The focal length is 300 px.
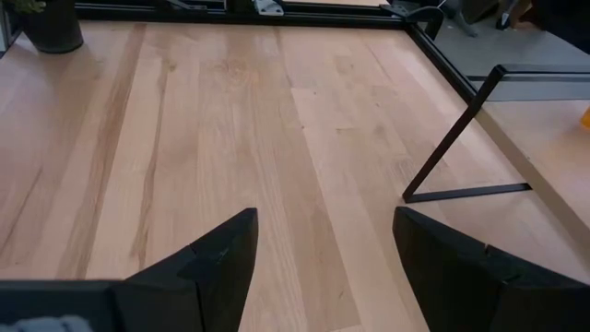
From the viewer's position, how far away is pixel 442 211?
0.355 meters

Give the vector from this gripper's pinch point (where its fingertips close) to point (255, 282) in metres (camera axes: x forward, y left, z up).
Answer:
(0.166, 0.048, -0.088)

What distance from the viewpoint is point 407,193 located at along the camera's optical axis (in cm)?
34.8

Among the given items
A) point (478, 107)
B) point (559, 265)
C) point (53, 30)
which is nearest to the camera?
point (478, 107)

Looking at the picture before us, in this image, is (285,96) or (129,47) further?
(129,47)

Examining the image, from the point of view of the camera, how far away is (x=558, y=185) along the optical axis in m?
0.197

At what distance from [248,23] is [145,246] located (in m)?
0.475

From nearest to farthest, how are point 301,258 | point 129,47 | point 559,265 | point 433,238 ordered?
point 433,238 < point 301,258 < point 559,265 < point 129,47

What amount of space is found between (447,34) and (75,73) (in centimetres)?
302.8

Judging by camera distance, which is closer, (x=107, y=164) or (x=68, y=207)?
(x=68, y=207)

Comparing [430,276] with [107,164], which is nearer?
[430,276]

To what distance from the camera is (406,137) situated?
43.2 cm

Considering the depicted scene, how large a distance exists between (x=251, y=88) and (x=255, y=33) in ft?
0.578

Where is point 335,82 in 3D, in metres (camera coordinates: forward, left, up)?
(0.501, -0.065, 0.143)

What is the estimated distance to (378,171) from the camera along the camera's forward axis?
0.384 m

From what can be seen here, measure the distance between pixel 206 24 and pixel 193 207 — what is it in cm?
41.5

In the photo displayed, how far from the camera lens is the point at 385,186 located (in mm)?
369

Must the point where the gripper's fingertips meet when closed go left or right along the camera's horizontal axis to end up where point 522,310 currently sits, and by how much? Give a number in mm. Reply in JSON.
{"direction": "right", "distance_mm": 30}

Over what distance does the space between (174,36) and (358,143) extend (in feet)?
1.258

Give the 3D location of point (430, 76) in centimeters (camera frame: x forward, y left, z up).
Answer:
(55.4, -24.9, 17.0)

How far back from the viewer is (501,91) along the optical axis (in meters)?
0.242

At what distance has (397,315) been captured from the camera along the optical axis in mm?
272

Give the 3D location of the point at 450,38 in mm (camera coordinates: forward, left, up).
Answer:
(2642, -1373, 1153)

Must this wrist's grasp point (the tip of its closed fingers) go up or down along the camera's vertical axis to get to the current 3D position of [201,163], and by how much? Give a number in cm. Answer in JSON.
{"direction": "up", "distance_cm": 2.3}

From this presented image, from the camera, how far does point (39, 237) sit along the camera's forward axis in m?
0.276

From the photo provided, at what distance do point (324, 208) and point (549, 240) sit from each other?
27.0 centimetres

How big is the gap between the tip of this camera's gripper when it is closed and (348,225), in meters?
0.227
